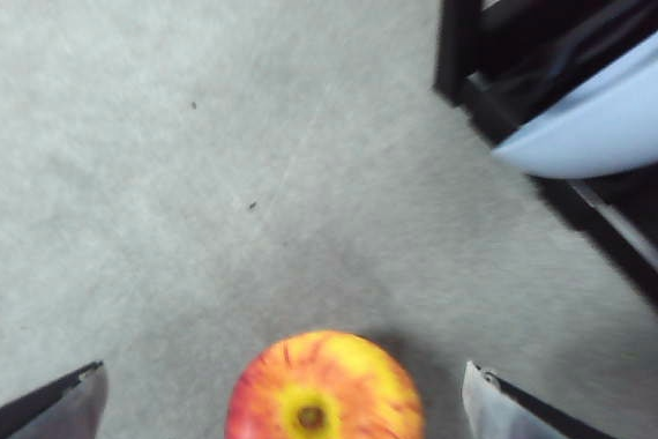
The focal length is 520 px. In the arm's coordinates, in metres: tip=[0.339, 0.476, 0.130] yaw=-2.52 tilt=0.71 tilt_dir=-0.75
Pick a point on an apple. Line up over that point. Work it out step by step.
Apple: pixel (326, 426)
Going straight down, the gripper lands at: (318, 393)
Error right in the picture ≈ 0.003 m
Error up in the picture ≈ -0.011 m
Picture right, in the arm's axes = (cos(yaw), sin(yaw)) = (cos(-2.52), sin(-2.52)) = (-0.813, -0.582)
Picture up, in the arm's axes = (-sin(yaw), cos(yaw)) = (0.582, -0.813)
Move = error right × picture right + error up × picture up = 0.003 × (-0.813, -0.582) + (-0.011) × (0.582, -0.813) = (-0.009, 0.007) m
Target = tip + move = (0.339, 0.476) + (-0.009, 0.007) = (0.330, 0.483) m
Length of the move = √((-0.009)² + 0.007²) = 0.011 m
Lined up before moving (within 0.02 m)? 0.011 < 0.02, so yes
